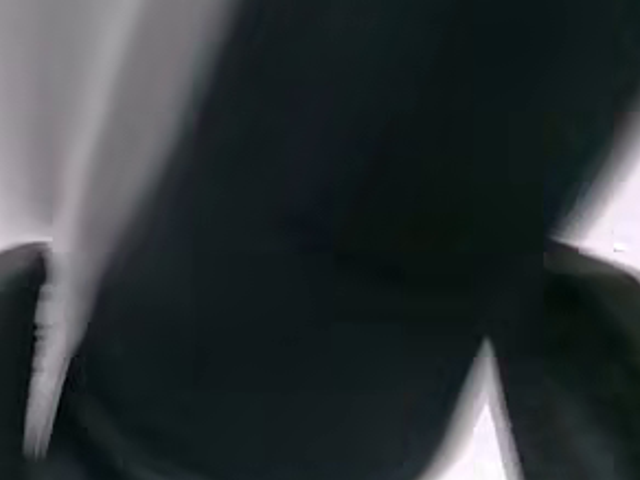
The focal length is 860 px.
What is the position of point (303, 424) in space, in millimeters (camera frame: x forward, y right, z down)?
(83, -2, 18)

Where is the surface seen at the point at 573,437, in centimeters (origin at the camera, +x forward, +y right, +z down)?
(8.0, 2.2, 1.7)

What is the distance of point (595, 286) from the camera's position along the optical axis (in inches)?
3.31

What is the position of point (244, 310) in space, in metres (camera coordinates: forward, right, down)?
(0.078, -0.007, 0.006)

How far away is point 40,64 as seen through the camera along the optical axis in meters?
0.10

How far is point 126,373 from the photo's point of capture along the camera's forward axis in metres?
0.08

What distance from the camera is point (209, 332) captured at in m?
0.08

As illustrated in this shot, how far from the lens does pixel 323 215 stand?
0.08 meters

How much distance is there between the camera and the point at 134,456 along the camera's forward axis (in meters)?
0.08

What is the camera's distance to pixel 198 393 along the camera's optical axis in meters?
0.08

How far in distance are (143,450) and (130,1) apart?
0.05 metres

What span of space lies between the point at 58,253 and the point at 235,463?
1.80 inches

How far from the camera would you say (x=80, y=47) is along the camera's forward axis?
0.327 ft

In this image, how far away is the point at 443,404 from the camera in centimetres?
8.9

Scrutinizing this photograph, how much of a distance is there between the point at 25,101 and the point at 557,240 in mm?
64
